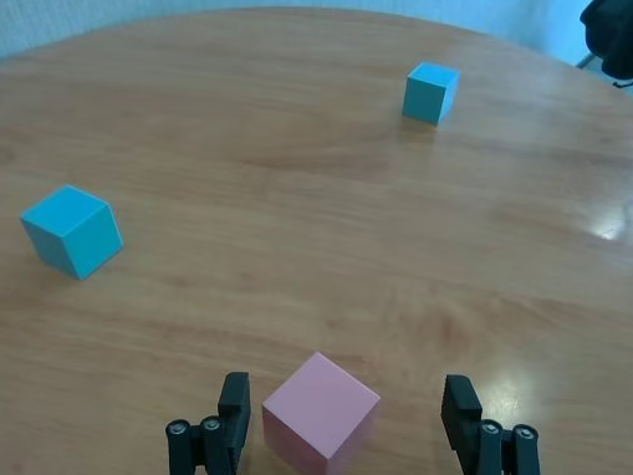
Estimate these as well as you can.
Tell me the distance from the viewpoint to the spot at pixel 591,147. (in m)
0.35m, roughly.
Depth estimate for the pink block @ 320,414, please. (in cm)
16cm from the camera.
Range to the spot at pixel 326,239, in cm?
27cm from the camera.
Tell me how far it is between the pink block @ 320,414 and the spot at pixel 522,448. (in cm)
My estimate is 6cm.
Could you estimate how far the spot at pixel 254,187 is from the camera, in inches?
That's 12in.
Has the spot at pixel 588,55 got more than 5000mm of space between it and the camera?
Nope
